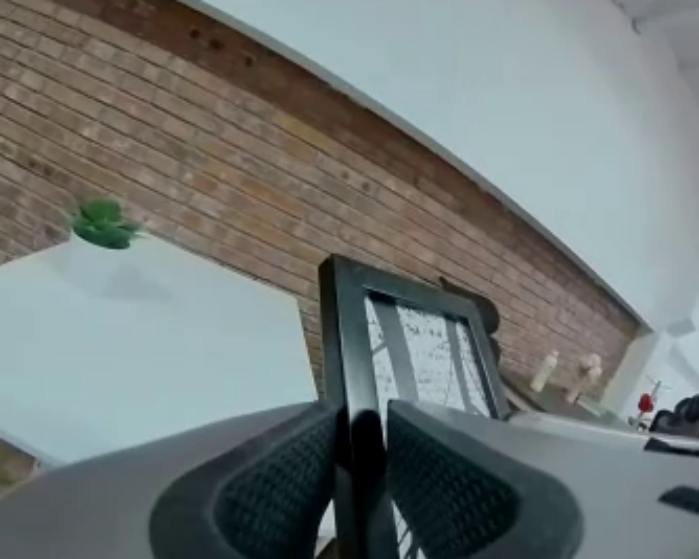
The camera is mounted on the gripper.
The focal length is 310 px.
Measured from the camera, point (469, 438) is 8.1 centimetres away.
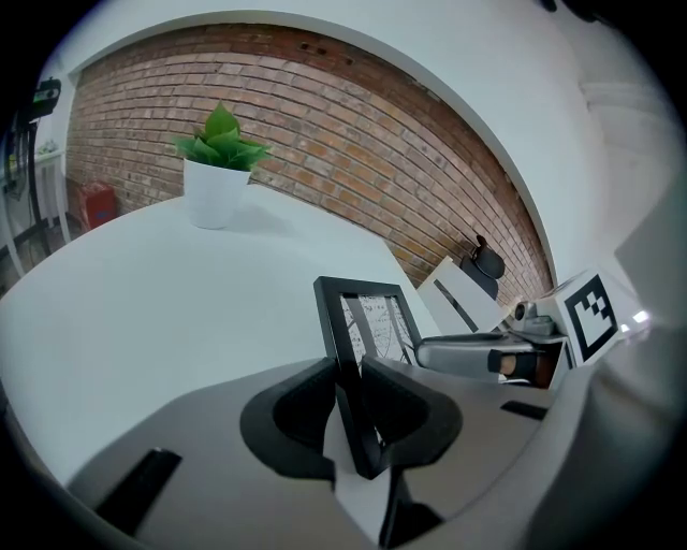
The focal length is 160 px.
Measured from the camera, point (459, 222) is 74.1 centimetres away.
